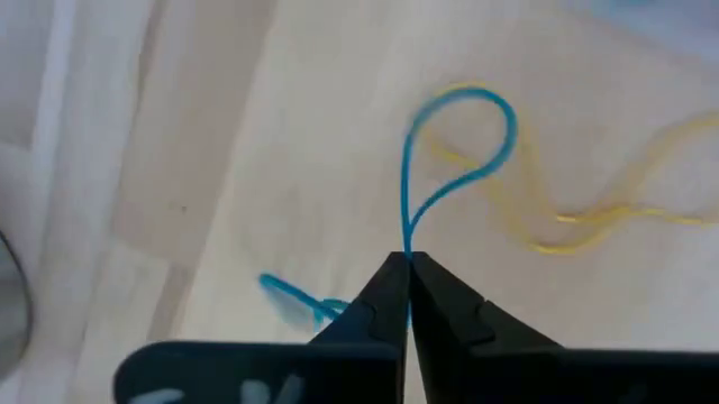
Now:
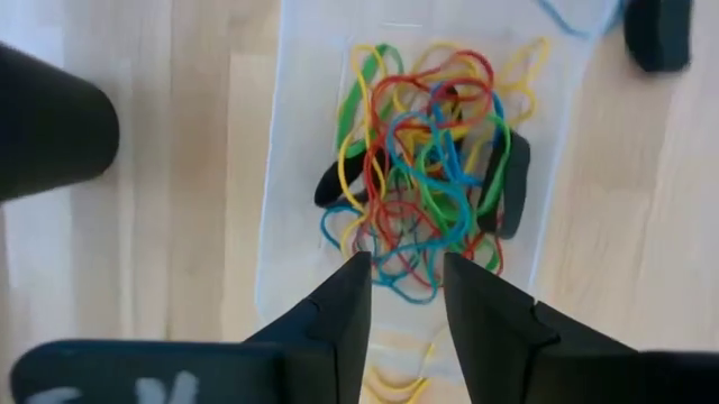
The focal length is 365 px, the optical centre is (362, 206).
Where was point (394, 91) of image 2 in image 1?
out of view
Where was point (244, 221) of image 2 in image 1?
out of view
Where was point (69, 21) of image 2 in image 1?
out of view
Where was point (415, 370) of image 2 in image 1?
[601, 188]
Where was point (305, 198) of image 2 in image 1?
out of view
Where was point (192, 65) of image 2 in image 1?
out of view
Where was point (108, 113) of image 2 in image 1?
out of view
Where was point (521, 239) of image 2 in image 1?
out of view
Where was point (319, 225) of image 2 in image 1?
out of view
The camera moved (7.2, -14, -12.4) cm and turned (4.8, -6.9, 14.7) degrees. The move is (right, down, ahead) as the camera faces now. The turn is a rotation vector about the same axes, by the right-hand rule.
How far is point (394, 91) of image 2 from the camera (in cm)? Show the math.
Match in image 1: out of view, so can't triangulate
Estimated depth ≈ 21.4 cm
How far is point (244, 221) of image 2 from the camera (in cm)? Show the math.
Match in image 1: out of view, so can't triangulate
Estimated depth ≈ 27.0 cm
